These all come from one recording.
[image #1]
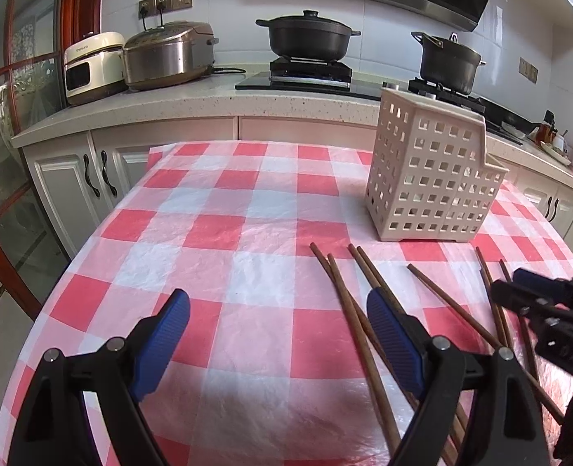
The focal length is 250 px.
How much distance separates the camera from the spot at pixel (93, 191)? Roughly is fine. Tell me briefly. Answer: Estimated at 0.55 m.
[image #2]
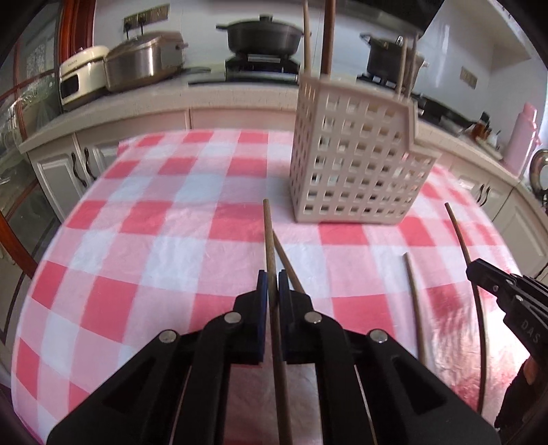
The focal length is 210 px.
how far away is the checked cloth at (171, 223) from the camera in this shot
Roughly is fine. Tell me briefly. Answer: 0.21 m or so.
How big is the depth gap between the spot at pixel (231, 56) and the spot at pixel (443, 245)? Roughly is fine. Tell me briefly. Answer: The spot at pixel (231, 56) is farther by 0.49 m.
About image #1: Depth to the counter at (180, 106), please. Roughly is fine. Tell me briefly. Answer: 0.41 m from the camera.
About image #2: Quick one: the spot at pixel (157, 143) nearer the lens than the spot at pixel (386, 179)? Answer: Nope
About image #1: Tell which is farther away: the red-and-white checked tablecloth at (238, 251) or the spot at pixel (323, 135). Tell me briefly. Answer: My answer is the spot at pixel (323, 135).
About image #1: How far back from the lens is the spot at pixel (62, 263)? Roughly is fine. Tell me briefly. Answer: Roughly 0.86 m.
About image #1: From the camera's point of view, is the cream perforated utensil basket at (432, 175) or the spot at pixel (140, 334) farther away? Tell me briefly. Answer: Farther: the cream perforated utensil basket at (432, 175)
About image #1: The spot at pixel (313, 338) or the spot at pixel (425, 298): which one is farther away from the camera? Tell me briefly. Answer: My answer is the spot at pixel (425, 298).
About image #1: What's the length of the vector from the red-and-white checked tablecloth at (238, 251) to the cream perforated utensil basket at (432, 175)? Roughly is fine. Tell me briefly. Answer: Somewhere around 0.20 m.
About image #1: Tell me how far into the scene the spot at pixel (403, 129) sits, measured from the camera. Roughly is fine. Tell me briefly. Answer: Approximately 0.19 m.
